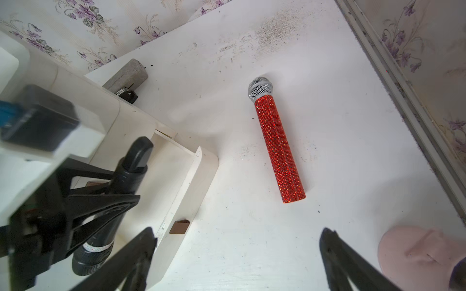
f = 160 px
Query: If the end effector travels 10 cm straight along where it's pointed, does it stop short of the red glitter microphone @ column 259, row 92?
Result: yes
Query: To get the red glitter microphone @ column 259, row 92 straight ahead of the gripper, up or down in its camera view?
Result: Up from the camera's view.
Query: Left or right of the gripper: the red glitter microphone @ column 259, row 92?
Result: Right!
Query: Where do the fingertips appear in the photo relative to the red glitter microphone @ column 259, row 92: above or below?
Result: The fingertips appear below the red glitter microphone @ column 259, row 92 in the photo.
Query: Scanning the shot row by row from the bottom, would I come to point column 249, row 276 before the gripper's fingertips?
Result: Yes.
